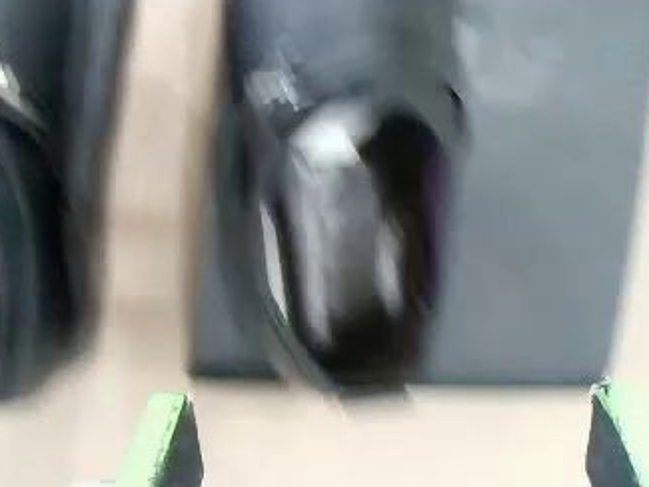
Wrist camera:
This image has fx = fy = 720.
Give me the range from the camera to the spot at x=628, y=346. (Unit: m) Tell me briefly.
Close to 0.412 m.
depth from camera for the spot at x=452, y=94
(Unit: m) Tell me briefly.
Maybe 0.232 m.
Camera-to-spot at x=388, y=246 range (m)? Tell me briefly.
Around 0.243 m.
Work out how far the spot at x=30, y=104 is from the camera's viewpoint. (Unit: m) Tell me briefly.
Maybe 0.239 m.
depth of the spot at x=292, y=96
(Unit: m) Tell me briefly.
About 0.227 m.
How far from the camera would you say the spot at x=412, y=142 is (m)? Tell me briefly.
It's roughly 0.228 m from the lens.
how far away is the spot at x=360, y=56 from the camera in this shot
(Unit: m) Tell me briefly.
0.228 m from the camera.
